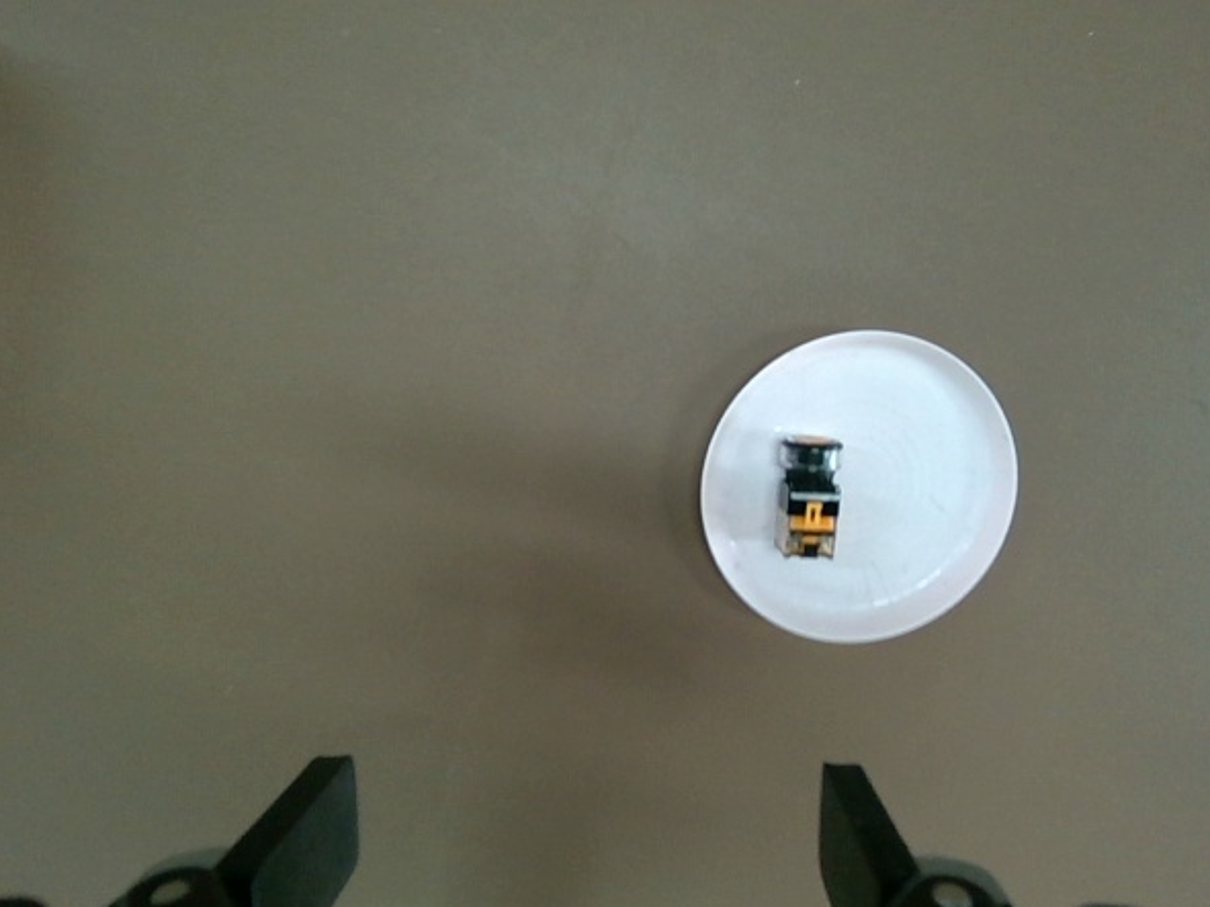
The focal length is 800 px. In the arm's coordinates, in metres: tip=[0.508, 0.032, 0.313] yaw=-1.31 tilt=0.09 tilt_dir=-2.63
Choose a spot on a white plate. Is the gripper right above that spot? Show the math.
White plate: at (926, 471)
Spot straight below the gripper: (612, 489)
Offset right in the picture ≈ 0.188 m
Offset up in the picture ≈ 0.009 m
Picture right, in the arm's axes = (cos(yaw), sin(yaw)) = (cos(-1.31), sin(-1.31)) = (0.258, -0.966)
Picture up, in the arm's axes = (-sin(yaw), cos(yaw)) = (0.966, 0.258)
Move = offset right * picture right + offset up * picture up = 0.188 * (0.258, -0.966) + 0.009 * (0.966, 0.258) = (0.057, -0.179) m
Target = tip + move = (0.508, 0.032) + (0.057, -0.179) = (0.565, -0.147) m
Length of the move = sqrt(0.057^2 + (-0.179)^2) = 0.188 m
Lined up (within 0.02 m)? 0.188 >= 0.02, so no
